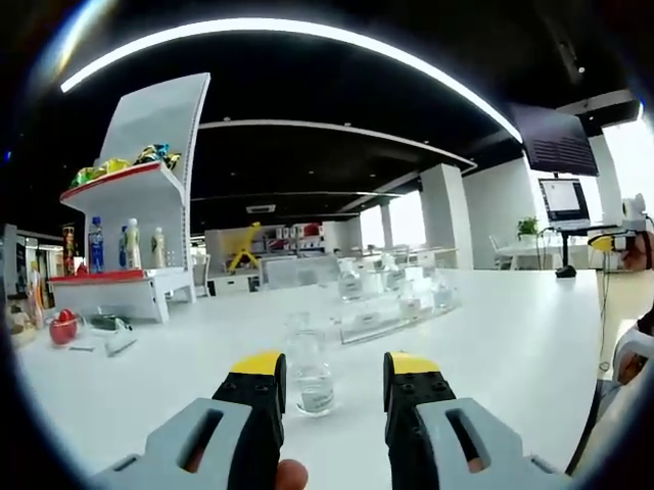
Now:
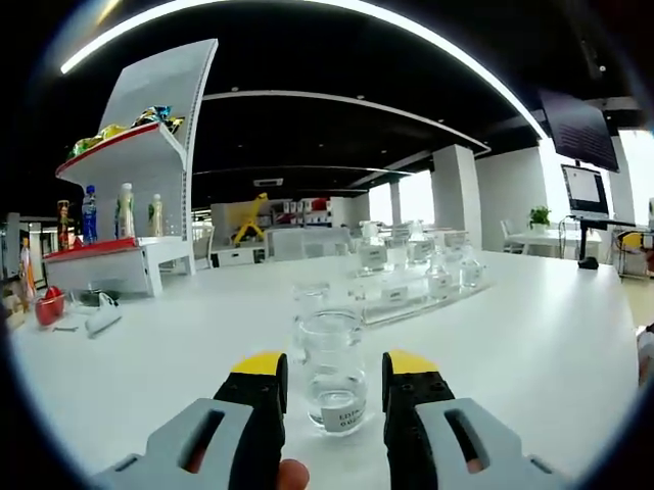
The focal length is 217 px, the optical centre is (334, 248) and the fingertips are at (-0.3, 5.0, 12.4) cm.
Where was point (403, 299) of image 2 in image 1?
[375, 322]
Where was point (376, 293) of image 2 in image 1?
[351, 318]
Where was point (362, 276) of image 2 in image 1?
[341, 303]
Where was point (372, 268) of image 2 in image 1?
[349, 297]
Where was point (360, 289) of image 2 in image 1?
[338, 315]
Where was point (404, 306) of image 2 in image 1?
[377, 327]
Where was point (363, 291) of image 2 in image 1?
[340, 316]
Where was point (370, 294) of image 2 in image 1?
[346, 319]
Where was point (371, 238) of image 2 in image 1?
[349, 271]
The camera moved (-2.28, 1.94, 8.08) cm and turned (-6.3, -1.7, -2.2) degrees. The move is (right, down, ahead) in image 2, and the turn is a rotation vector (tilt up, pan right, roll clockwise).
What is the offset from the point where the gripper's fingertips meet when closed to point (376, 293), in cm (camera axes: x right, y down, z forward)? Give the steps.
Match in image 1: (351, 318)
Lens distortion: small
Corrected for the turn = (351, 318) rotated by (6.3, 1.7, 2.2) degrees = (355, 293)
Shift in x = 355 - 376 = -21 px
Pixels from centre = 355 - 334 = 21 px
Depth = (focal length * move right - pixels from centre * move ahead) / shift = (217 * (-2.28) - 21 * 8.08) / (-21) = (-494.76 - 169.68) / (-21) = -664.44 / (-21) = 31.6 cm
Right of the camera ~ 6.4 cm
Down from the camera ~ 6.7 cm
Offset = (right, down, depth) - fingertips = (6.4, 6.7, 31.6) - (-0.3, 5.0, 12.4) = (6.7, 1.7, 19.2) cm
Would closing now pinch that exact spot? no
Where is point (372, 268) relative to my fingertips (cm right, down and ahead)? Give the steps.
Match in image 1: (349, 297)
Lens distortion: small
Corrected for the turn = (349, 297) rotated by (6.3, 1.7, 2.2) degrees = (354, 273)
Shift in x = 354 - 372 = -18 px
Pixels from centre = 354 - 334 = 20 px
Depth = (focal length * move right - pixels from centre * move ahead) / shift = (217 * (-2.28) - 20 * 8.08) / (-18) = (-494.76 - 161.6) / (-18) = -656.36 / (-18) = 36.5 cm
Right of the camera ~ 6.6 cm
Down from the camera ~ 3.5 cm
Offset = (right, down, depth) - fingertips = (6.6, 3.5, 36.5) - (-0.3, 5.0, 12.4) = (6.9, -1.5, 24.1) cm
Would closing now pinch that exact spot? no
